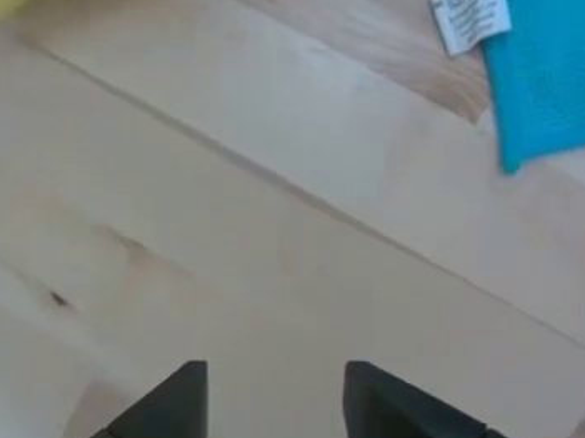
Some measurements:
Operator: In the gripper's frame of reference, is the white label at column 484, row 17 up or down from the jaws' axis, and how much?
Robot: The TCP, moving up or down in the tool frame to center on the white label at column 484, row 17, needs to go 7.5 centimetres up.
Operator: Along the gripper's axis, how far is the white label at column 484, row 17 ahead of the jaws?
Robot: Measured along the approach axis, the fingertips are short of the white label at column 484, row 17 by 8.3 centimetres.
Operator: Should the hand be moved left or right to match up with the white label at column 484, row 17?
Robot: The white label at column 484, row 17 lies to the gripper's right.
